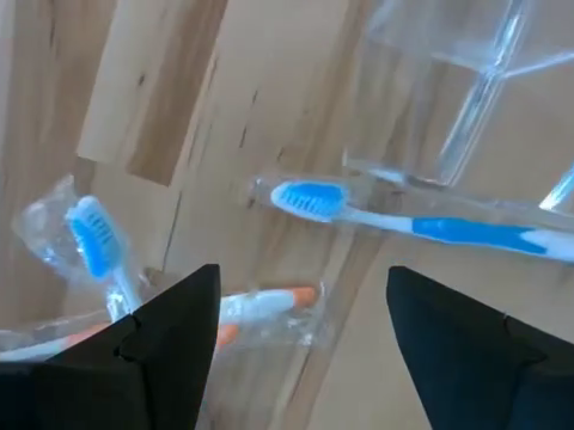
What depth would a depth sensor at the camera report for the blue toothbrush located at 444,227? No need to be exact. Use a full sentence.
Along the camera's viewing axis, the blue toothbrush located at 444,227 is 18 cm out.
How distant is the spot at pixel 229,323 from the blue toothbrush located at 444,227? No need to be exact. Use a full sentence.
The direct distance between the blue toothbrush located at 444,227 and the spot at pixel 229,323 works out to 11 cm.
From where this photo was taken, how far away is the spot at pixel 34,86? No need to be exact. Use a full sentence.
The depth of the spot at pixel 34,86 is 16 cm.
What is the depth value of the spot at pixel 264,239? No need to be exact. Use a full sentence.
From the viewpoint of this photo, the spot at pixel 264,239 is 18 cm away.
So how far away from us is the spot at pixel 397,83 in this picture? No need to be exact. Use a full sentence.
In camera coordinates, the spot at pixel 397,83 has a depth of 17 cm.
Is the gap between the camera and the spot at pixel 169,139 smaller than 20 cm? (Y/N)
Y
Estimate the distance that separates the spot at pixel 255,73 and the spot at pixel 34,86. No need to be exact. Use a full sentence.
The actual distance between the spot at pixel 255,73 and the spot at pixel 34,86 is close to 9 cm.
